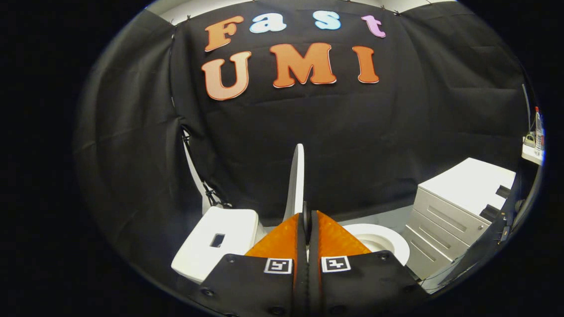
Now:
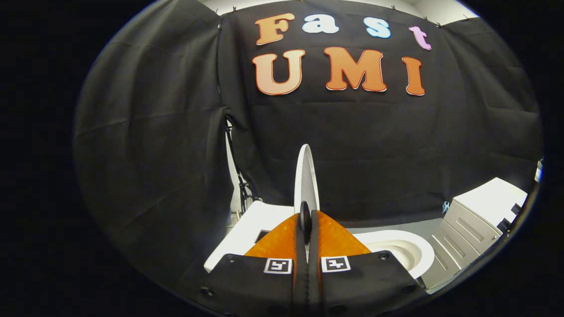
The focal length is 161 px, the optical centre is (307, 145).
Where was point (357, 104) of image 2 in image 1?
[307, 99]
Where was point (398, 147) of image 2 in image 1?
[356, 138]
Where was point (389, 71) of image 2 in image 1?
[339, 62]
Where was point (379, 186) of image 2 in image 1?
[343, 179]
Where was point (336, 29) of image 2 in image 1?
[284, 26]
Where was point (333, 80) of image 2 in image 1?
[280, 77]
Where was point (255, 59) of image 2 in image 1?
[203, 66]
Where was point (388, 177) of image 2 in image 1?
[351, 169]
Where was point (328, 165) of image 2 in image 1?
[287, 164]
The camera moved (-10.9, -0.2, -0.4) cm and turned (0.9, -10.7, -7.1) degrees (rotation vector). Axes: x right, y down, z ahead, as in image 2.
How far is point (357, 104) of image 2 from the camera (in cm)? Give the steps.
Match in image 1: (307, 99)
Lens distortion: too large to triangulate
Depth by eye ≈ 100.7 cm
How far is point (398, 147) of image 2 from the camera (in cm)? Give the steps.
Match in image 1: (356, 138)
Lens distortion: too large to triangulate
Depth by eye ≈ 106.3 cm
